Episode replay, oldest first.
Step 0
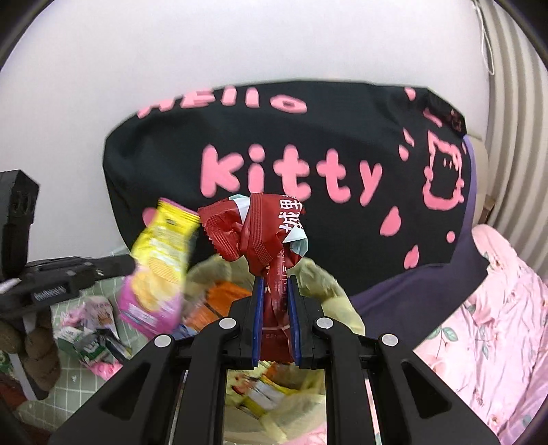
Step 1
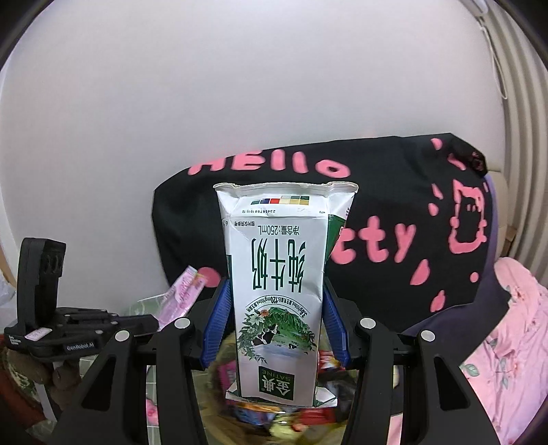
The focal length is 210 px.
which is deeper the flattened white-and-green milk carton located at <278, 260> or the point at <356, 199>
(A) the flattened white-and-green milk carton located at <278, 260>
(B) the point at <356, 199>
(B) the point at <356, 199>
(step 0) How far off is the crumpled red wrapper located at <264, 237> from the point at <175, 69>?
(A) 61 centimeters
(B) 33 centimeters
(B) 33 centimeters
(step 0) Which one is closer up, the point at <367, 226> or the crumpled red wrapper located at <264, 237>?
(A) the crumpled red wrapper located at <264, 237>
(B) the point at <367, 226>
(A) the crumpled red wrapper located at <264, 237>
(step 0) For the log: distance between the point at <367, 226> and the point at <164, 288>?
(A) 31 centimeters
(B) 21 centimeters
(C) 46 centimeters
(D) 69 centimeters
(A) 31 centimeters
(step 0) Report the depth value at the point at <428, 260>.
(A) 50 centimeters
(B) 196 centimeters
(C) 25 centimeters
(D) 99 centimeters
(A) 50 centimeters
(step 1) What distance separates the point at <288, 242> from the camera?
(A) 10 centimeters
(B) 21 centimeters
(A) 10 centimeters
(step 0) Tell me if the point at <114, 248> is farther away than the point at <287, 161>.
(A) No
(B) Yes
(B) Yes
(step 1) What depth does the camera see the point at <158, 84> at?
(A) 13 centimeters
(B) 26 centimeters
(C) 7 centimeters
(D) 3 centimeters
(B) 26 centimeters
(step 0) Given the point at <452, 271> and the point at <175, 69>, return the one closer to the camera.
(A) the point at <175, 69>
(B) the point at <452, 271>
(A) the point at <175, 69>
